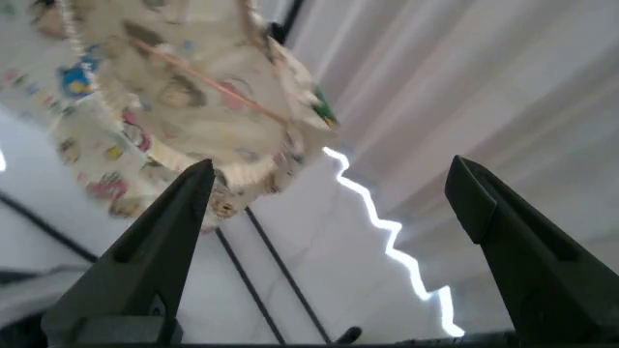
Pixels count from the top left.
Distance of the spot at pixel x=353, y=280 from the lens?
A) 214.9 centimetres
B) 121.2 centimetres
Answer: B)
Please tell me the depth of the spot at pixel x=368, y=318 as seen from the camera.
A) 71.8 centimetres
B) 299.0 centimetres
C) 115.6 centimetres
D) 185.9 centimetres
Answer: C)
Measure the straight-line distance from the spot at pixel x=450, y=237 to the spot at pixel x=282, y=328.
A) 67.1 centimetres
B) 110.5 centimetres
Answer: A)
